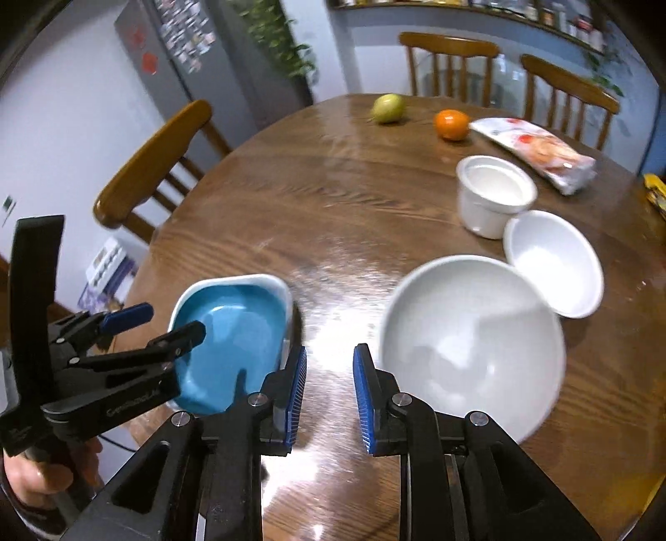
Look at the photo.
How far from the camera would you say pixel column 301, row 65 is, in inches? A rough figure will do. Pixel column 301, row 65 sits about 38 in away.
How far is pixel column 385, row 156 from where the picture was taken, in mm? Depth: 356 mm.
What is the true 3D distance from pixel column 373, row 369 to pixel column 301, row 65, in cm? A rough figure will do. My estimate is 148 cm.
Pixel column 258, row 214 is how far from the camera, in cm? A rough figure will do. About 35 cm.
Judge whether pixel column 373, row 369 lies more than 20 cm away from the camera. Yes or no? No.
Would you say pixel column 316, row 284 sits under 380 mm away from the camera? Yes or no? Yes.
